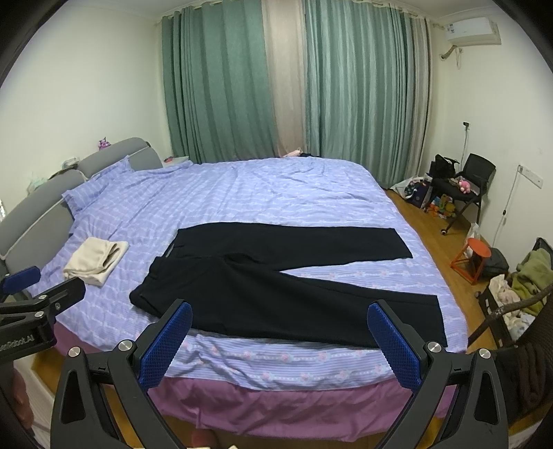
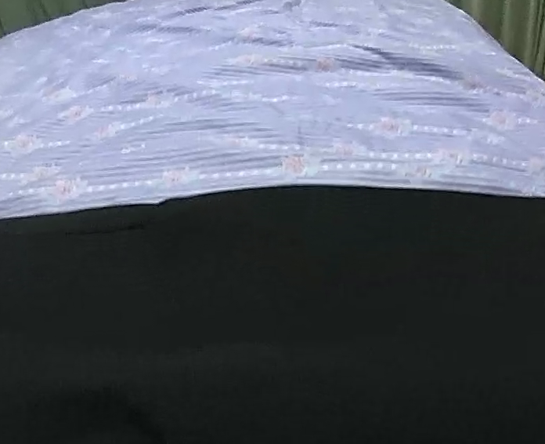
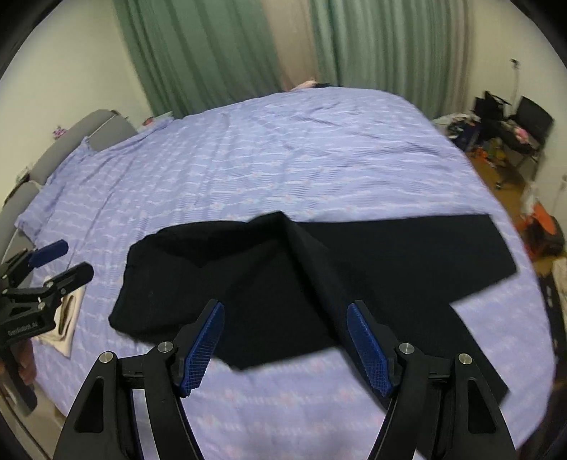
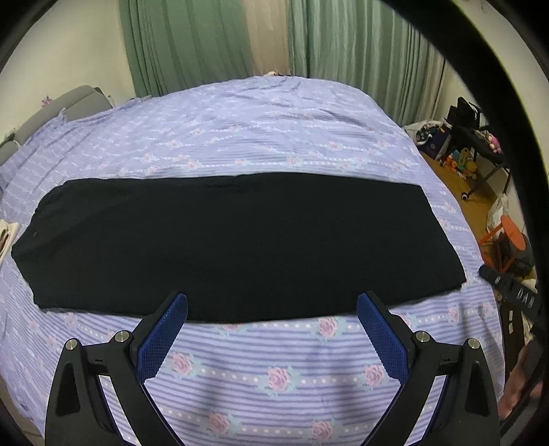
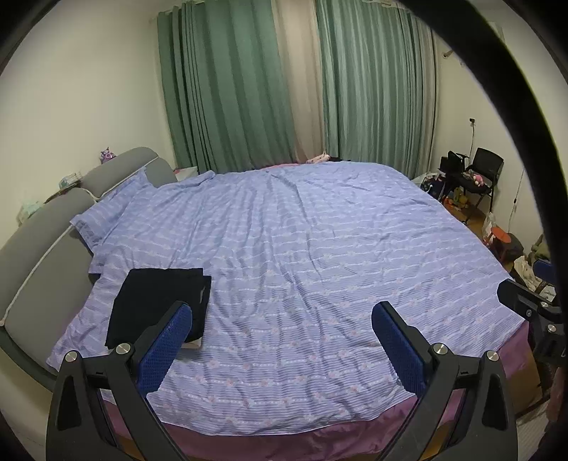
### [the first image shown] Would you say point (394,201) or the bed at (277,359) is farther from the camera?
point (394,201)

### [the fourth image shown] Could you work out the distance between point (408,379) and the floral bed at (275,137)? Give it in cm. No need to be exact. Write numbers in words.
forty-two centimetres

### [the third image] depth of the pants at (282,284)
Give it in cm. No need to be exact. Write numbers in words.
thirty-six centimetres

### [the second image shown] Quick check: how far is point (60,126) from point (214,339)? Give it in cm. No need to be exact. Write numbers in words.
thirty-two centimetres

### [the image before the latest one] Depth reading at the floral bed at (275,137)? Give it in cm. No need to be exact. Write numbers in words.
thirty-nine centimetres

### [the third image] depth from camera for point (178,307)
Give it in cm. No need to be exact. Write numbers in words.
thirty-five centimetres

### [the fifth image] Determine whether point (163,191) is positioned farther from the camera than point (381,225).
yes

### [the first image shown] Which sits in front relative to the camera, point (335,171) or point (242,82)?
point (335,171)

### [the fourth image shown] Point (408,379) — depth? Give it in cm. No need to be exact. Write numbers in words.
four centimetres

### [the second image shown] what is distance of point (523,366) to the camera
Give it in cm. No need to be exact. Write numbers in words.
twenty-one centimetres

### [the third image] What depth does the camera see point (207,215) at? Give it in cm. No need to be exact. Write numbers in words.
fifty centimetres

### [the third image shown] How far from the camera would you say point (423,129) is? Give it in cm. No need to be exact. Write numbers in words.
seventy centimetres

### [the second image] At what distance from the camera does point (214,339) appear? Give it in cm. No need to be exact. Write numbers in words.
twenty-two centimetres

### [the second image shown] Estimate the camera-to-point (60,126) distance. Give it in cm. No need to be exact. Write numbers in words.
forty-four centimetres

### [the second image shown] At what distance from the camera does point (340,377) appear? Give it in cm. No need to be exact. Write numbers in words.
twenty centimetres

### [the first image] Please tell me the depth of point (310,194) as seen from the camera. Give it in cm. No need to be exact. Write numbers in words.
one hundred six centimetres

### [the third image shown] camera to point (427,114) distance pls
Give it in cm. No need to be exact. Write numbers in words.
one hundred sixty-seven centimetres

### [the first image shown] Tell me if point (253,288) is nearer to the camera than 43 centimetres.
no

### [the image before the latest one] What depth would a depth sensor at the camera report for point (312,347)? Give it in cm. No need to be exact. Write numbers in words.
sixteen centimetres

